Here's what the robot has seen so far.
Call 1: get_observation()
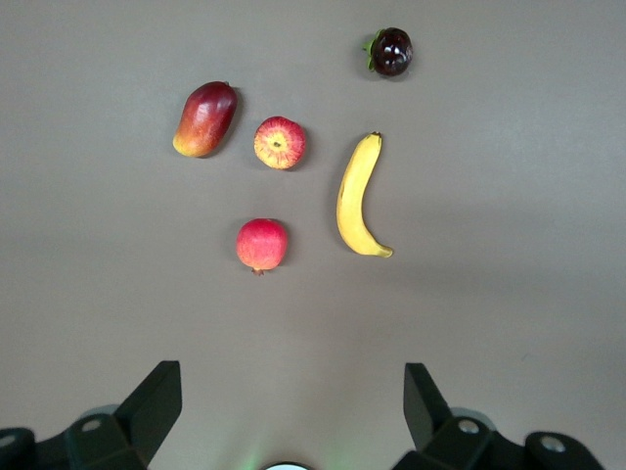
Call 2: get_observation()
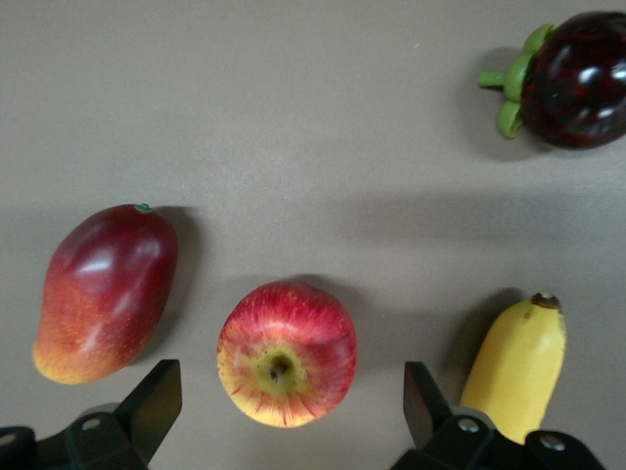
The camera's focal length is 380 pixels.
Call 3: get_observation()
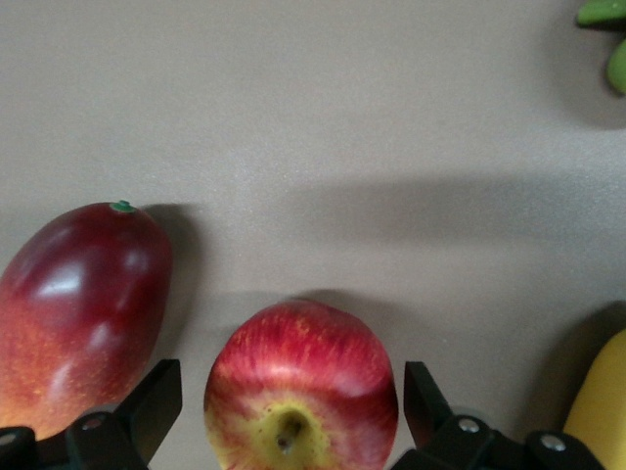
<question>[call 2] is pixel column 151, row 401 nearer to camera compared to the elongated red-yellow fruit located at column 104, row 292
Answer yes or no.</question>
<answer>yes</answer>
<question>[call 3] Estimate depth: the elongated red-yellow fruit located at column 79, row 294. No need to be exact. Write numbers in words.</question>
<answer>six inches</answer>
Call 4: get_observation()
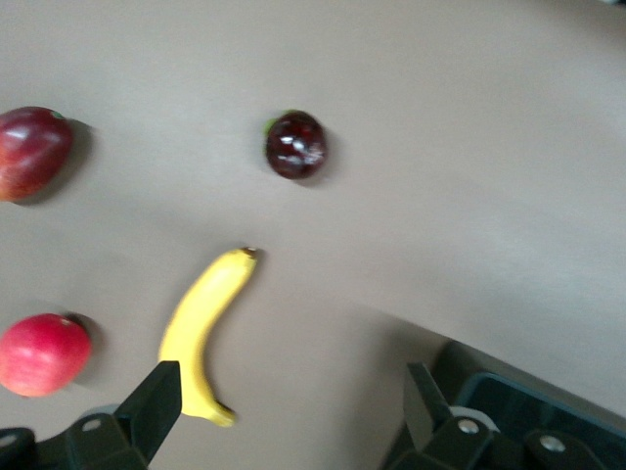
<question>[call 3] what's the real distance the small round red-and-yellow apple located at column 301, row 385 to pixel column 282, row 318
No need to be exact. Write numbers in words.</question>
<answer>one inch</answer>
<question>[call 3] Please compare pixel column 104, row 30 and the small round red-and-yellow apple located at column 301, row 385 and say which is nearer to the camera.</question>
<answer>the small round red-and-yellow apple located at column 301, row 385</answer>
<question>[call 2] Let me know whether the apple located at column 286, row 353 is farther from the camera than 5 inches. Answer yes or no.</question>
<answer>yes</answer>
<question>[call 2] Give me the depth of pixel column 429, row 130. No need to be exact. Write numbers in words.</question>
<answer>nine inches</answer>
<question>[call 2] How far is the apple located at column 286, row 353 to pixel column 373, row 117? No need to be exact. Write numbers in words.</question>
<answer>six inches</answer>
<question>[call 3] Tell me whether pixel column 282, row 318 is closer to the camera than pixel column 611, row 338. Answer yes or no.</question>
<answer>yes</answer>
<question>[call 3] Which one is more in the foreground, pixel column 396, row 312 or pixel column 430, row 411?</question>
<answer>pixel column 430, row 411</answer>
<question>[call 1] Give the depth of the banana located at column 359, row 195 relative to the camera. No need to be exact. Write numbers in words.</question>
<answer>twenty-two inches</answer>
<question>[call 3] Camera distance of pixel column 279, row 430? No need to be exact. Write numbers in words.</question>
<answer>five inches</answer>
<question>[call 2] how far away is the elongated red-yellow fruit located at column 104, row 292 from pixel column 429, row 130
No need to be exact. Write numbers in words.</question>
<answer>eight inches</answer>
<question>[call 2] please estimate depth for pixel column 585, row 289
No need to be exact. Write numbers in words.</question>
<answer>nine inches</answer>
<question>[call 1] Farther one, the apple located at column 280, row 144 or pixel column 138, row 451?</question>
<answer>the apple located at column 280, row 144</answer>
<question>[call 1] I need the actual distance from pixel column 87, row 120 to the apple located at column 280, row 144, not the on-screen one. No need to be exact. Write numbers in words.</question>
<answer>thirteen inches</answer>
